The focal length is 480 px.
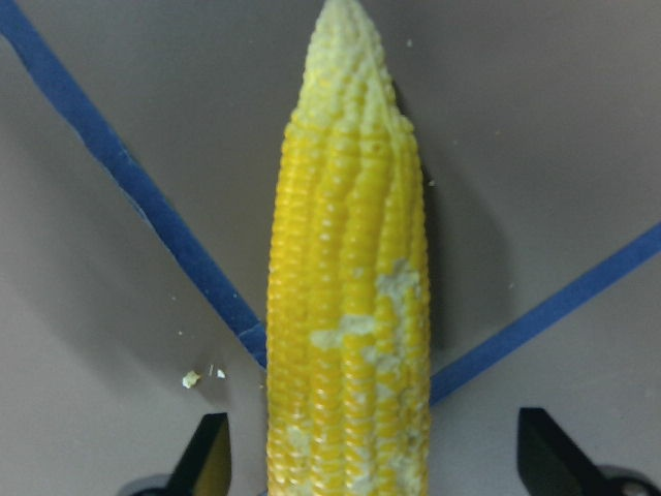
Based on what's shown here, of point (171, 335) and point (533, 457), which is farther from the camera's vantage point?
point (171, 335)

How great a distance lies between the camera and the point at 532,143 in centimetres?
16.2

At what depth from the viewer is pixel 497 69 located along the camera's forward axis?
0.156 meters

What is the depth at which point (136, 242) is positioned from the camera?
0.511ft

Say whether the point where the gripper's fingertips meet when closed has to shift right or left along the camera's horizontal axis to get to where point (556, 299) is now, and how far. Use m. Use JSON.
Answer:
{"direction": "right", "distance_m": 0.068}

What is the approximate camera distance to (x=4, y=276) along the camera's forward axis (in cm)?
15.4

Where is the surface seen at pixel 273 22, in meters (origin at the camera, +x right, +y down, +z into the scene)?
(-0.018, -0.070, 0.147)

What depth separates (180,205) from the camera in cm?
15.5

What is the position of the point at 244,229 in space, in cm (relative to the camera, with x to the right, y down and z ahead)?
(-2.9, -0.7, 15.8)

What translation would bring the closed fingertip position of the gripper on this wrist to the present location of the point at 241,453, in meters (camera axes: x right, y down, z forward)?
(-0.046, 0.016, 0.013)

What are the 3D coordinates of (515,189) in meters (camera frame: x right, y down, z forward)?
(0.063, -0.021, 0.164)

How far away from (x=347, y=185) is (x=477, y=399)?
0.343 ft

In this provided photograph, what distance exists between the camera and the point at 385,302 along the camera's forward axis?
12.2cm

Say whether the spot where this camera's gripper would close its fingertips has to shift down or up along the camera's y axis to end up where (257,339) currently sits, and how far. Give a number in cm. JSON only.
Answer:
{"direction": "up", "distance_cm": 2.7}

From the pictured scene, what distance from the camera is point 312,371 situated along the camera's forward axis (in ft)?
0.402

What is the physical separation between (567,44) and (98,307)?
0.581ft

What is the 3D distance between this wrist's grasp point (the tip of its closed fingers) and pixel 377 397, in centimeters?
4.3

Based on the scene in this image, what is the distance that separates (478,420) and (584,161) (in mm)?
101

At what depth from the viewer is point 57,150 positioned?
0.148 metres

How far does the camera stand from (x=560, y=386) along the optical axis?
18.1cm

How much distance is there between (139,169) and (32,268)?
4.8cm

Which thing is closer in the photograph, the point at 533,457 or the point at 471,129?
the point at 533,457

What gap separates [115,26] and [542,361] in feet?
0.600
